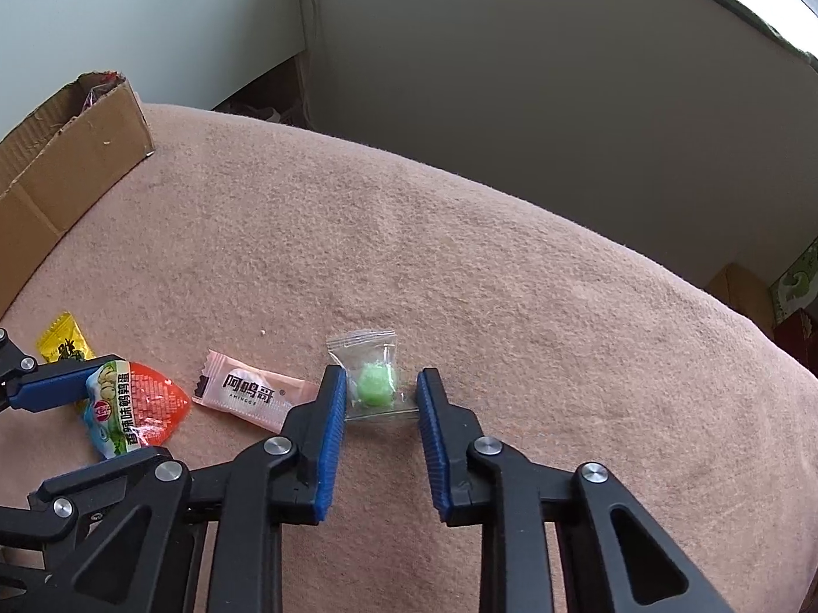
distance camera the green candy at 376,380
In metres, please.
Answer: I'd estimate 0.121 m.
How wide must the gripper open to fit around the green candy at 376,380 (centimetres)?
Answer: It measures about 1.3 cm.
